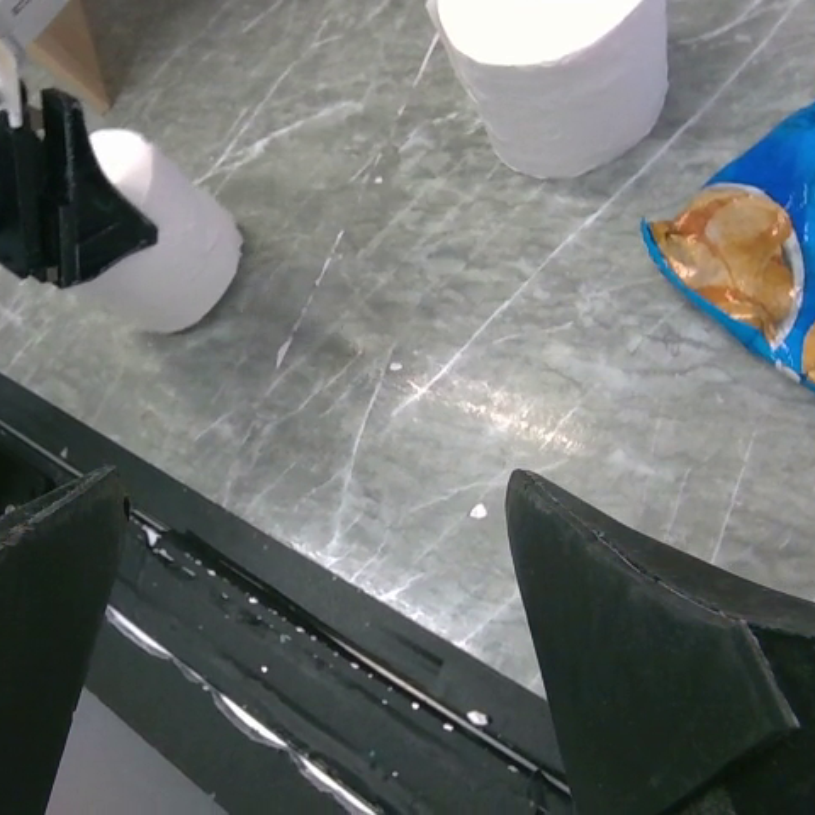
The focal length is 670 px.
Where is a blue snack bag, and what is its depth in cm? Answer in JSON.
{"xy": [763, 250], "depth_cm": 32.4}
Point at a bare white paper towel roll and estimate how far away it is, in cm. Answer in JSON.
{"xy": [564, 77], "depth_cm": 33.0}
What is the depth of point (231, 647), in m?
0.427
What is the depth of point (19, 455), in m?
0.566
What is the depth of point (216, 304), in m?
0.512
